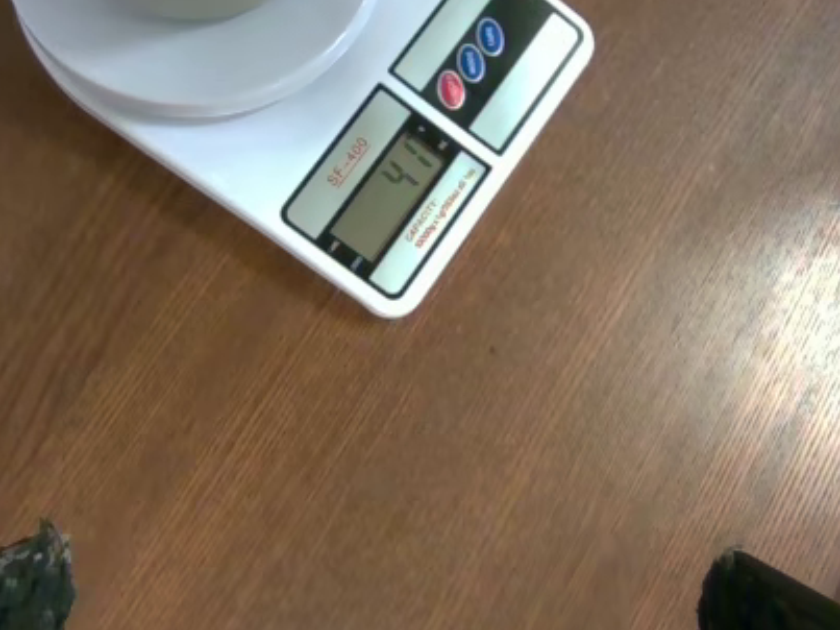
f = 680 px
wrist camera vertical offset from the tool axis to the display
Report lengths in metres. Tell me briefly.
Roughly 0.011 metres up.

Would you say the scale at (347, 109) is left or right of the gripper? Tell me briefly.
I'd say left.

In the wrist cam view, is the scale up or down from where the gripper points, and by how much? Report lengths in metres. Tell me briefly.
0.038 metres up.

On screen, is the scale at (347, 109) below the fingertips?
No.

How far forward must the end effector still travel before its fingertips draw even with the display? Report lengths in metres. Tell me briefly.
Around 0.193 metres forward.

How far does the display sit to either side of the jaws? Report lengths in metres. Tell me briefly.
Just about 0.001 metres to the right.

